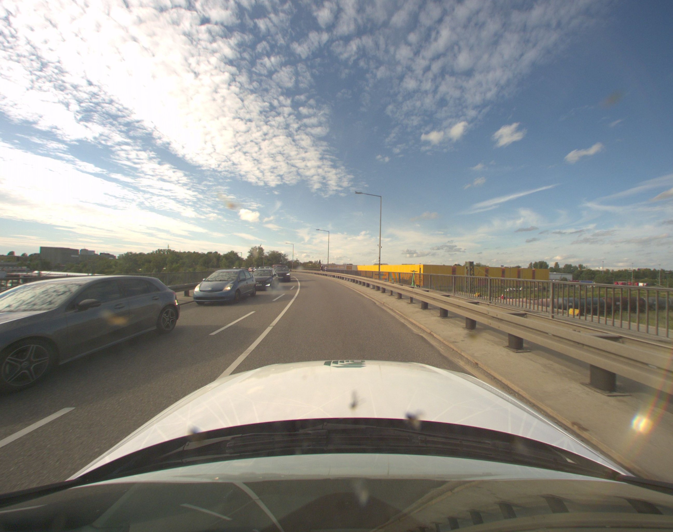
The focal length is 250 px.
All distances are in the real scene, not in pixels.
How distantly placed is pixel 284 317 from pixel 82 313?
4380 mm

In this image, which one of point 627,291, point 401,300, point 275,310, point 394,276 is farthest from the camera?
point 394,276

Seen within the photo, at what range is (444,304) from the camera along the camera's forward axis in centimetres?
605

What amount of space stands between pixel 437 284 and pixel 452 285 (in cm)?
170

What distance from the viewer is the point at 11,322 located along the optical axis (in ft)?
10.6

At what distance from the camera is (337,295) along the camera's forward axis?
13308mm

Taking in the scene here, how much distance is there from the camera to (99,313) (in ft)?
13.9

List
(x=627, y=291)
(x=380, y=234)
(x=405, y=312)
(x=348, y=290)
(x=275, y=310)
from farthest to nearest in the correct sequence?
1. (x=380, y=234)
2. (x=348, y=290)
3. (x=275, y=310)
4. (x=405, y=312)
5. (x=627, y=291)

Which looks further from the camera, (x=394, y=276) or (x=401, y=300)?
(x=394, y=276)

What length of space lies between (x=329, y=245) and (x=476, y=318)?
4614 centimetres

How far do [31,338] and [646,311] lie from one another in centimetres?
978

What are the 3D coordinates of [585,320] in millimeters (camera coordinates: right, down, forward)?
(6148, 1389, 6330)

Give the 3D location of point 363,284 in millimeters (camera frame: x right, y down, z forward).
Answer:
(1684, 1448, 18684)

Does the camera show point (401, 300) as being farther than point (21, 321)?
Yes

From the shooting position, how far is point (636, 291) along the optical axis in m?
4.77

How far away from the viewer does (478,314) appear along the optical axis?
15.4ft

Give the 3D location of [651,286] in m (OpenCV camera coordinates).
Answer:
(5.55, 0.38, 4.50)

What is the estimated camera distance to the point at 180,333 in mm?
5930

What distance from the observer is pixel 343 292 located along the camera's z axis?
14.6m

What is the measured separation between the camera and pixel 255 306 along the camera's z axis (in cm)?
991

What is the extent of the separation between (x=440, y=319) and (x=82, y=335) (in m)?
7.16

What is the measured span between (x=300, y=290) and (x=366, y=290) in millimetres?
4513

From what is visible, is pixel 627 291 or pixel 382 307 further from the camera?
pixel 382 307
